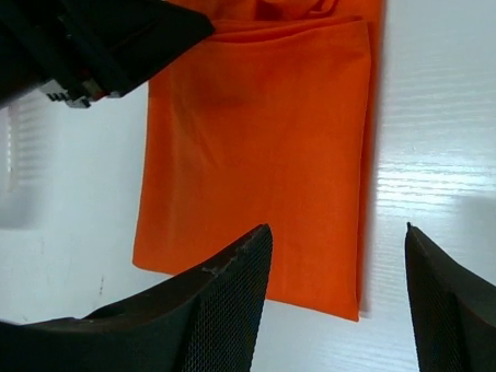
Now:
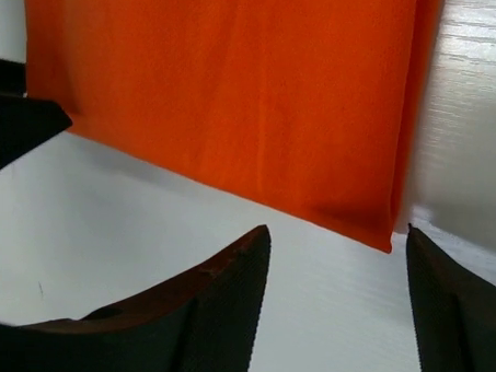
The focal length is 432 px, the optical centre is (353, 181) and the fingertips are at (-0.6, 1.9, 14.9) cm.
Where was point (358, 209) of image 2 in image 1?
[336, 295]
